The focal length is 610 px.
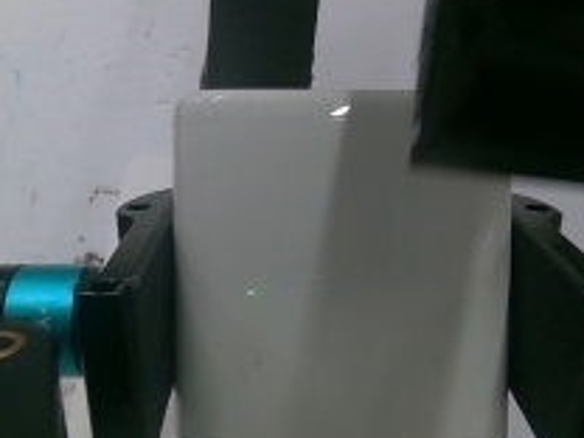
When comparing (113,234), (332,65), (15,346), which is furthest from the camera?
(332,65)

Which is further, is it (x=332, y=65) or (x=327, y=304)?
(x=332, y=65)

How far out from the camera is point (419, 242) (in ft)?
0.27

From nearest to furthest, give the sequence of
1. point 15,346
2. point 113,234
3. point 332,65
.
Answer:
point 15,346 < point 113,234 < point 332,65

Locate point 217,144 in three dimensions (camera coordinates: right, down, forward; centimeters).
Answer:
(-1.0, -1.0, 8.1)

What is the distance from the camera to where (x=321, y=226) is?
0.08 metres

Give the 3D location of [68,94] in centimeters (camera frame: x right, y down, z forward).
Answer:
(-11.2, -6.3, 30.3)

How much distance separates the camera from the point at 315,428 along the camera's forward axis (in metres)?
0.08

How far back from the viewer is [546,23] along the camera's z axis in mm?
67

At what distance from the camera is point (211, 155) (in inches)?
3.20

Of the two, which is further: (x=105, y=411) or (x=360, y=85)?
(x=360, y=85)

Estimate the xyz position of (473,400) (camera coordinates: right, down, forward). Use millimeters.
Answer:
(25, 25, 84)

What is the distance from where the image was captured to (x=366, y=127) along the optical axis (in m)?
0.08

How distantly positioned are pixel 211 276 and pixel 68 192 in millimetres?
218

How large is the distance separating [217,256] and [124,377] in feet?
0.06

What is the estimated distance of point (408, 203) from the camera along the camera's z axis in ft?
0.27

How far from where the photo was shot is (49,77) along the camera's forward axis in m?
0.31

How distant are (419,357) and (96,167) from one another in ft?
0.76

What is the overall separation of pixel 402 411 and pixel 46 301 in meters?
0.05

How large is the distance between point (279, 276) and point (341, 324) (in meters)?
0.01

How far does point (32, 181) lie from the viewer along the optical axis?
28.3cm

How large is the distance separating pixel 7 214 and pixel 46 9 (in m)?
0.12

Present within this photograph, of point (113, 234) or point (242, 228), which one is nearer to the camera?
point (242, 228)
